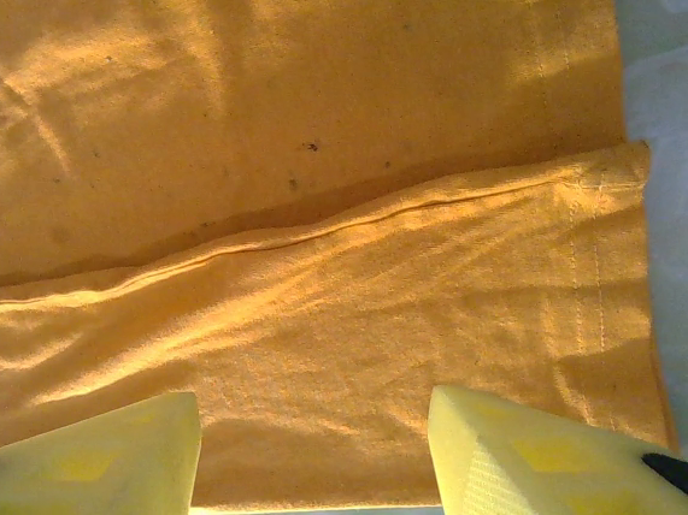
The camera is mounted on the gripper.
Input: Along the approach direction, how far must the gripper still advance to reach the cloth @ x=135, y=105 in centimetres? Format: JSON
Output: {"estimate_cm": 10.3}
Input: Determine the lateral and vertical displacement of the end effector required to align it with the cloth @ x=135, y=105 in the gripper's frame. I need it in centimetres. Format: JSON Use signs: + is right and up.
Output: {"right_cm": -6.3, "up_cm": 4.1}
